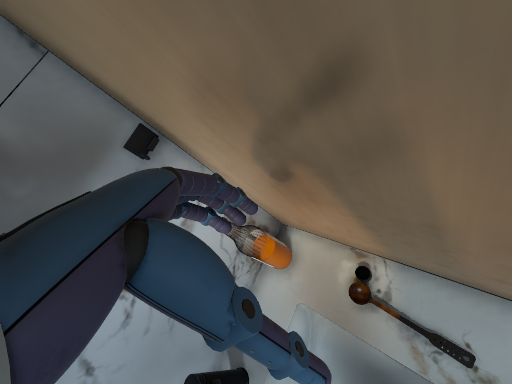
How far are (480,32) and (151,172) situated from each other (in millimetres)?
151

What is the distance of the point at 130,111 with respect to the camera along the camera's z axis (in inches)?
14.73

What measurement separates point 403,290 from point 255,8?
543 mm

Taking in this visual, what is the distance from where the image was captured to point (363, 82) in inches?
5.12

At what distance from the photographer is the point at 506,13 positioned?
8.0 cm

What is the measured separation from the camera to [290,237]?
2.206 ft

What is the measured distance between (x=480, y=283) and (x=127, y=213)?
1.705 feet

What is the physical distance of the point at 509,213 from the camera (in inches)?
6.94

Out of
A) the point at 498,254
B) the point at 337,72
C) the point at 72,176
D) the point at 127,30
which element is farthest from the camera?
the point at 72,176

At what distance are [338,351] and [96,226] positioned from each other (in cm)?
67.7

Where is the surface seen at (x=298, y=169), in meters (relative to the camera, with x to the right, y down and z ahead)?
(0.054, -0.028, 0.282)

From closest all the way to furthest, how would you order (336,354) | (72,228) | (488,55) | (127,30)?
(72,228)
(488,55)
(127,30)
(336,354)

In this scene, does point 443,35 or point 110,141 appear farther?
point 110,141

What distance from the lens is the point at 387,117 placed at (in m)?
0.145

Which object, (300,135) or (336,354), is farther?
(336,354)

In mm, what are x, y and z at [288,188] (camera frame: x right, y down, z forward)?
(54, -6, 369)

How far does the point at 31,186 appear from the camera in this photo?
0.308 m

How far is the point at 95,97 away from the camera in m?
0.340

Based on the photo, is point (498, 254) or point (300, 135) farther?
point (498, 254)

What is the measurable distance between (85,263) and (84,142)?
0.363 metres

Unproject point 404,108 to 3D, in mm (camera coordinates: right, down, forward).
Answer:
(88, -50, 133)

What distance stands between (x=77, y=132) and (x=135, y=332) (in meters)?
0.382

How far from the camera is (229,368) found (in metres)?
0.594
